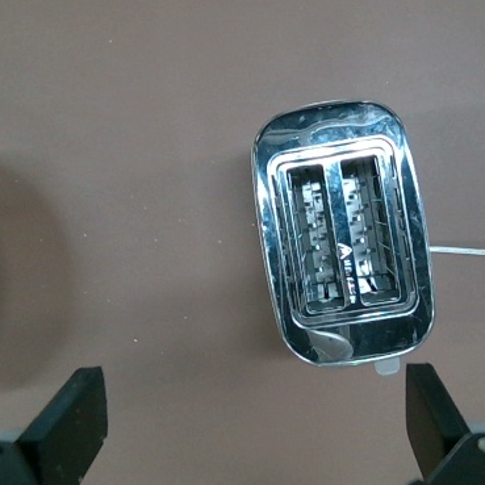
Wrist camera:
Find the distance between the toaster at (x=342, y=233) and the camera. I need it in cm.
Maybe 48.1 cm.
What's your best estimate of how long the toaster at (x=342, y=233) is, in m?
I'd guess 0.246 m.
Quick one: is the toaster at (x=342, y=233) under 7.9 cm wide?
Nope.
